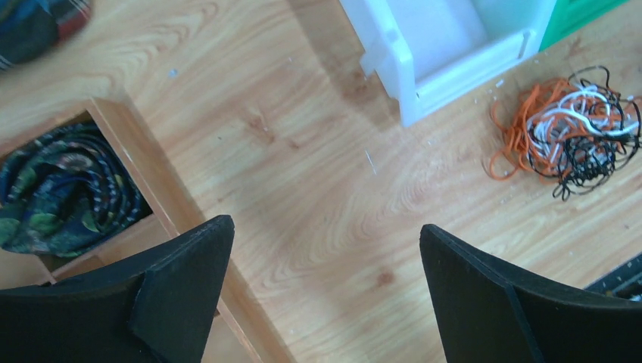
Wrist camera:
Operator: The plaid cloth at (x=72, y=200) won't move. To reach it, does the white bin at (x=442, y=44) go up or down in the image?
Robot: Down
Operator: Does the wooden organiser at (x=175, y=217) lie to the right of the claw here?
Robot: No
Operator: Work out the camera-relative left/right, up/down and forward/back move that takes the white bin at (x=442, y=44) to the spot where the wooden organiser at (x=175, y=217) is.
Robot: 0.204 metres to the left, 0.140 metres down, 0.042 metres back
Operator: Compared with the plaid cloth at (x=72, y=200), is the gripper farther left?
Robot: No
